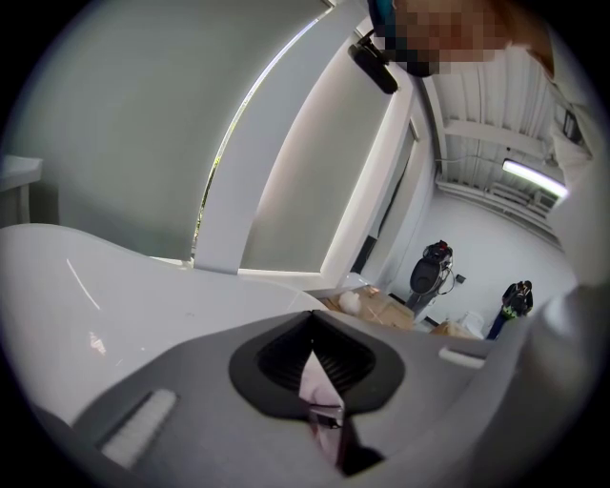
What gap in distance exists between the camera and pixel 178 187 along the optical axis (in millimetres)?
474

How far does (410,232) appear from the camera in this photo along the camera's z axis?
1876 millimetres

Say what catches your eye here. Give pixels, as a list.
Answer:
- cloth (318, 389)

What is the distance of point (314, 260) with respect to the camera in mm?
1179

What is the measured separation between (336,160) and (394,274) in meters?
2.132

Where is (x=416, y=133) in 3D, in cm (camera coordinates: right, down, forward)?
(139.8, -141.4, 131.6)

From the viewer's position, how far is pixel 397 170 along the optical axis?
4.809 ft

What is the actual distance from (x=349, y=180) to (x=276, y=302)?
38.98 inches

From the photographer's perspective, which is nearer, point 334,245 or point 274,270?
point 274,270

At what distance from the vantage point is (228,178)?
0.472 m

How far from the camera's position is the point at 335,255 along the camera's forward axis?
1181 mm

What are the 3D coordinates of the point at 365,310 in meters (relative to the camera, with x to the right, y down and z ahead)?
(0.336, 0.390, 0.758)

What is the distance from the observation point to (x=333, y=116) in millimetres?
737

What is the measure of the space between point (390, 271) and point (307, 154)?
1.977m

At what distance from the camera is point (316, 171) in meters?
0.852

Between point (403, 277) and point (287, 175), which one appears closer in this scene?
point (287, 175)

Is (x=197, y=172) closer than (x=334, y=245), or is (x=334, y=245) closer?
(x=197, y=172)

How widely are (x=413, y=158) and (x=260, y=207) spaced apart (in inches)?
79.36
